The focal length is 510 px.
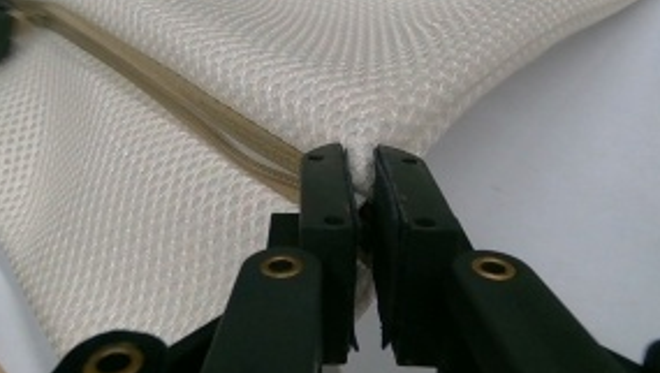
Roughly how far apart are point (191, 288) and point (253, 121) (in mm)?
49

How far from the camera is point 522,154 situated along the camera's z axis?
194mm

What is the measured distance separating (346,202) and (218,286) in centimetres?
4.5

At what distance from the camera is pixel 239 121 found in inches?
5.65

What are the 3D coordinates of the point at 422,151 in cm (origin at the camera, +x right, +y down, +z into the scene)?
(2.4, -0.9, 13.1)

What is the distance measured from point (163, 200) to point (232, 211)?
0.027 metres

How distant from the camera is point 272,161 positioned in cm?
13.3

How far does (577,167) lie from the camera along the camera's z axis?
189mm

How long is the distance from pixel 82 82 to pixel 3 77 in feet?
0.136

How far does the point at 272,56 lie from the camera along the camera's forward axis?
0.478ft

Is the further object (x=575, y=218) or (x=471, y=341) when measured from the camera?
(x=575, y=218)

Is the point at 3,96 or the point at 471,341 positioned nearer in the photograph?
the point at 471,341

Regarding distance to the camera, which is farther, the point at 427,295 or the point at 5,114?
the point at 5,114

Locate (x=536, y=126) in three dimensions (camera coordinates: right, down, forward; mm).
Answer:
(82, -24, 202)

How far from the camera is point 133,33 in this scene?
17.1 cm

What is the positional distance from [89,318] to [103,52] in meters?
0.106

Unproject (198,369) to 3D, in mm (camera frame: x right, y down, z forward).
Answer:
(-17, 24, 67)

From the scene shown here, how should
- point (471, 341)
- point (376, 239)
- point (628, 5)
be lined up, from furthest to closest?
point (628, 5) → point (376, 239) → point (471, 341)

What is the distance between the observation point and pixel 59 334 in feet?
0.407

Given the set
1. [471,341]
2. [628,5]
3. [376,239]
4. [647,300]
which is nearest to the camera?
[471,341]

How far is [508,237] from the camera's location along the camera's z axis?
0.570 feet

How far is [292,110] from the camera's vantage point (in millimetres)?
127

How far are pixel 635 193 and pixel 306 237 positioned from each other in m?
0.153
